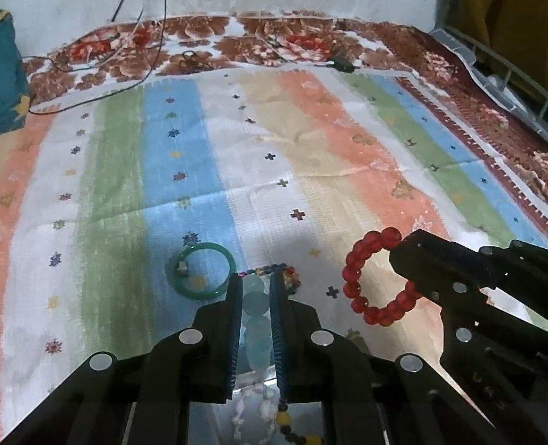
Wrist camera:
How far away does the spot at pixel [91, 262] sit from the point where this was shot? Report lengths in mm. Format: JSON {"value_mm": 302}
Say the depth of the striped bedspread located at [297, 164]. Report lengths in mm. Format: JSON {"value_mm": 446}
How far does the floral blanket located at [274, 37] lie from the point of view of this shot? Report lengths in mm. Format: JSON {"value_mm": 753}
Which lies at the greater depth: the spot at pixel [402, 34] or the spot at pixel [44, 249]? Format: JSON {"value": "spot at pixel [402, 34]"}
Q: distance between the spot at pixel [425, 42] and the striped bedspread located at [297, 164]? Report lengths in mm. Format: JSON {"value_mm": 947}
